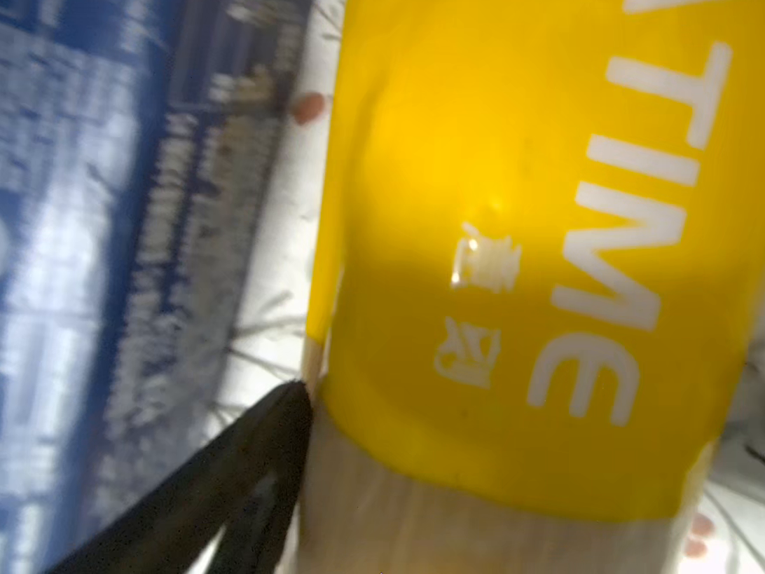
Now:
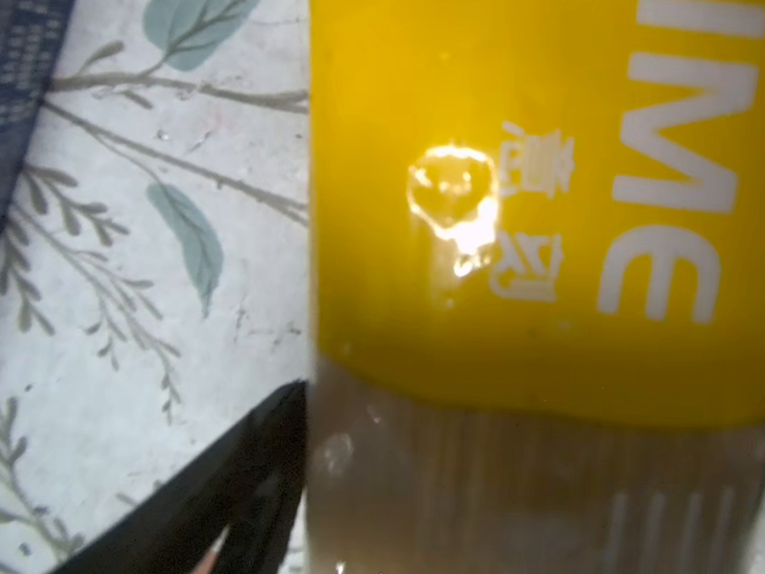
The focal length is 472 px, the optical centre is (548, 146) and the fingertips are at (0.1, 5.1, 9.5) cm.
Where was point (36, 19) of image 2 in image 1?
[227, 292]
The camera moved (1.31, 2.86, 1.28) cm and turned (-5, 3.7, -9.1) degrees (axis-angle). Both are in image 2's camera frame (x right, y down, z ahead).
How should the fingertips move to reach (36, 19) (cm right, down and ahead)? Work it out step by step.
Match in image 1: (227, 292)
Lens distortion: small, but non-square pixels can throw off triangulation
Depth by eye ≈ 8.1 cm
Right of the camera ≈ -8.9 cm
Down from the camera ≈ -2.0 cm
From the fingertips = (right, down, depth) − fingertips = (-8.9, -2.0, 8.1) − (0.1, 5.1, 9.5) = (-9.0, -7.1, -1.4) cm
Between the fingers? no
